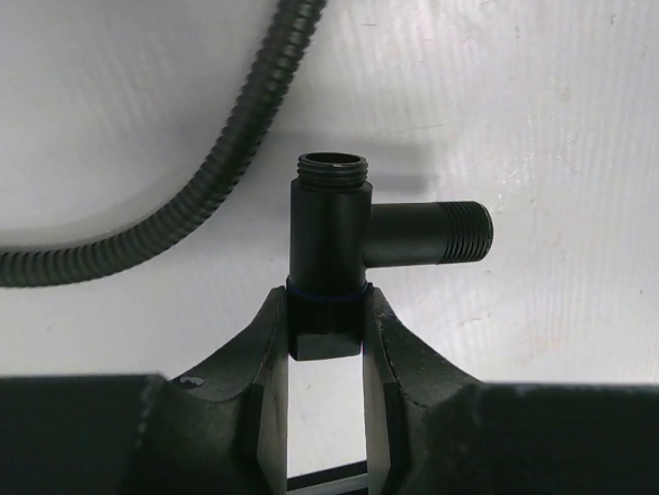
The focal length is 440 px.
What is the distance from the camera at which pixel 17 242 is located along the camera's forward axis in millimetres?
163

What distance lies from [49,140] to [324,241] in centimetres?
10.1

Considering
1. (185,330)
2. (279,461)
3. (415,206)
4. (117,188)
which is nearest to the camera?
(279,461)

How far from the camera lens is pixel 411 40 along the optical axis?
0.14 metres

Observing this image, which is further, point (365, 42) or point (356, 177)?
point (365, 42)

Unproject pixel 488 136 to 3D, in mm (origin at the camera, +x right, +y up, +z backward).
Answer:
(58, 40, -159)

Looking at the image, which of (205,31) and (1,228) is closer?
(205,31)

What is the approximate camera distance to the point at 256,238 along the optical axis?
0.17 m

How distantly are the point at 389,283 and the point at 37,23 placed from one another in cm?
14.8

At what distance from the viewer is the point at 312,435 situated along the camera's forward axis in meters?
0.22

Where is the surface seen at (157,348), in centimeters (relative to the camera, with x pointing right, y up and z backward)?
(-7.4, -4.3, -19.0)

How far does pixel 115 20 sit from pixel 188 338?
0.397 ft

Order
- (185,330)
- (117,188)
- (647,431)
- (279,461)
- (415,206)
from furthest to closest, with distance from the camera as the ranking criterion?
1. (185,330)
2. (117,188)
3. (415,206)
4. (279,461)
5. (647,431)

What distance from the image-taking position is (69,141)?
0.485 feet

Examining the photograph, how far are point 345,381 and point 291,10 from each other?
0.15 metres

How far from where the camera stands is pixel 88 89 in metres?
0.14

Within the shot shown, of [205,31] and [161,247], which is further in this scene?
[161,247]

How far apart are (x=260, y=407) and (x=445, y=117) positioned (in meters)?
0.12

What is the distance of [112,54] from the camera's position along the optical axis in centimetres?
13.7

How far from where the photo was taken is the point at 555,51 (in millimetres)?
147

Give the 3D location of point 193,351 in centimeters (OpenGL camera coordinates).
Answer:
(-5.9, -4.5, -19.2)

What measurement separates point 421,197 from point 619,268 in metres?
0.10

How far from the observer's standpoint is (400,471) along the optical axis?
6.6cm
